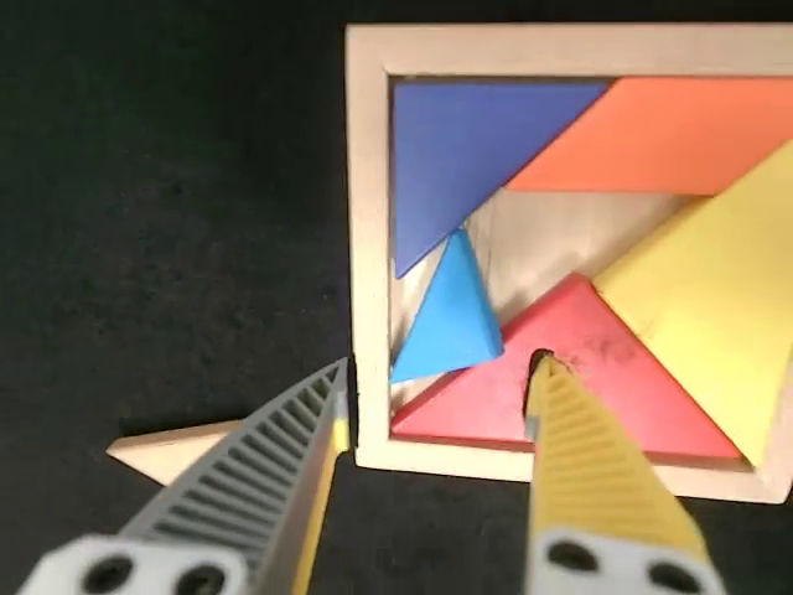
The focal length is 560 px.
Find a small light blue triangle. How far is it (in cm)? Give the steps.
Position in the image: (449, 316)
Endpoints: (421, 303), (501, 337)
Span in pixels = sqrt((501 - 421)^2 + (337 - 303)^2) = 87 px
Actual span ≈ 2.4 cm
Distance = focal length * actual span / span in pixels = 560 * 2.4 / 87 = 15.4 cm
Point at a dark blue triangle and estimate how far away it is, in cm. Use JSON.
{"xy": [459, 149], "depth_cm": 14.2}
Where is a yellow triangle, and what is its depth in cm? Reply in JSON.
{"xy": [719, 285], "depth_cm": 14.3}
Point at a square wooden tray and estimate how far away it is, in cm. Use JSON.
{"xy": [369, 248], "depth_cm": 15.3}
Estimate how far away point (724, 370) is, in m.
0.15
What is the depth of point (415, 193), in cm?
14.7
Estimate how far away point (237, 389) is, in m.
0.18
